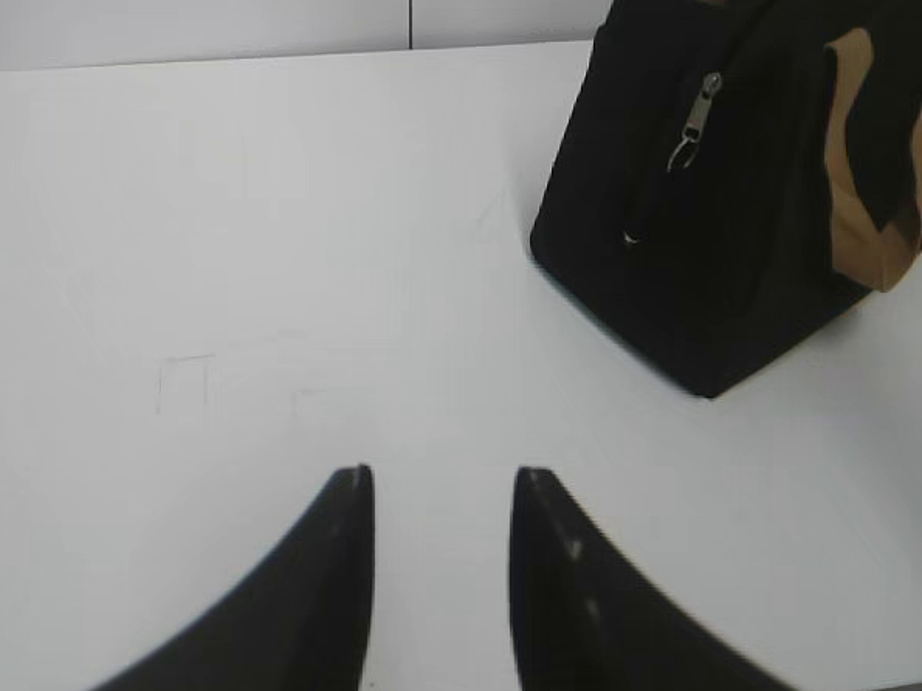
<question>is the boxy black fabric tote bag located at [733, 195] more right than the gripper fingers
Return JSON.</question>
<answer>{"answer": true}</answer>
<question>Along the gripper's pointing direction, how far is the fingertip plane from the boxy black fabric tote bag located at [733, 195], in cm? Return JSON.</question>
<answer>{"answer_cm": 24.1}</answer>
